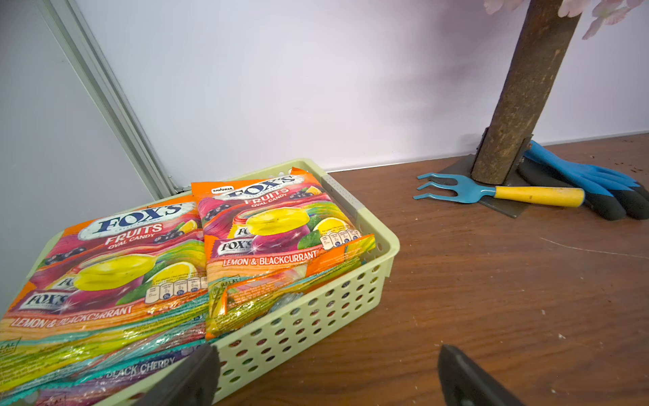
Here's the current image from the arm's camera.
what's the real distance the yellow handle at 539,196 to the pale green basket at 298,317
a) 0.838 meters b) 3.932 meters c) 0.387 meters d) 1.815 meters

c

what's the real distance the brown trunk at 519,92 to the spot at pixel 397,300
a) 0.312 meters b) 0.148 meters

a

what's the real distance the spot at pixel 183,197 to the spot at pixel 103,264
a) 0.067 meters b) 0.031 meters c) 0.046 meters d) 0.100 meters

d

what's the real distance the spot at pixel 376,35 to the spot at pixel 103,276
a) 0.775 meters b) 1.299 meters c) 0.276 meters d) 0.463 meters

d

